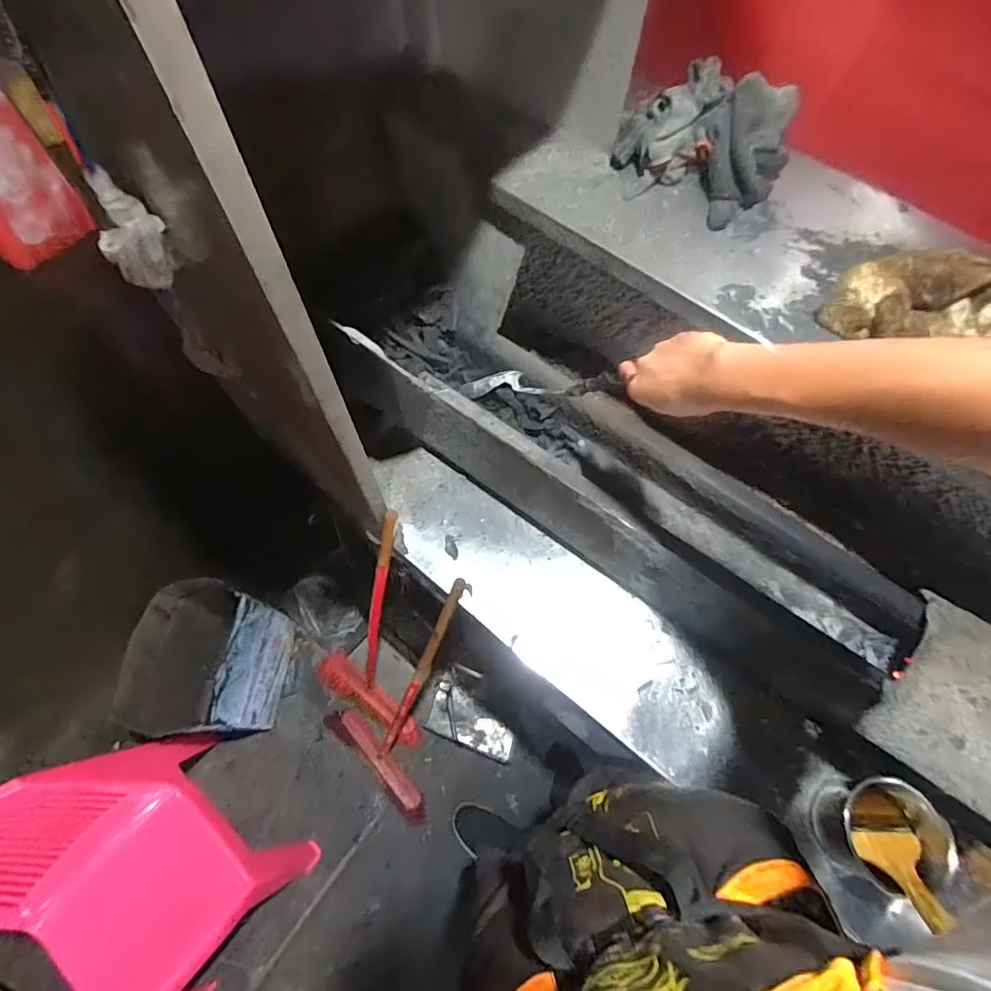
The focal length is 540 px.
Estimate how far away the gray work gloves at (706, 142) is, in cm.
68.8
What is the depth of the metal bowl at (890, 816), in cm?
69.2
